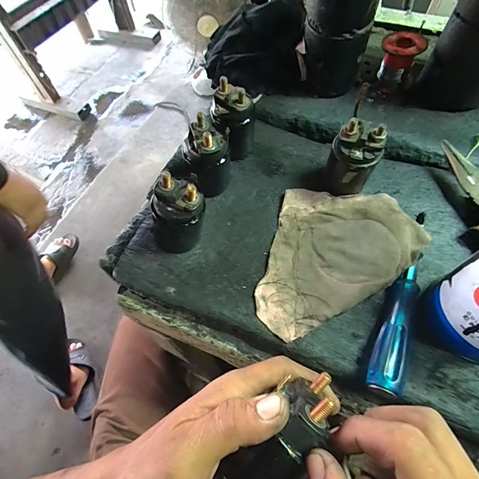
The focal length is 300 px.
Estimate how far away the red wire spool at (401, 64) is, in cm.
39.6
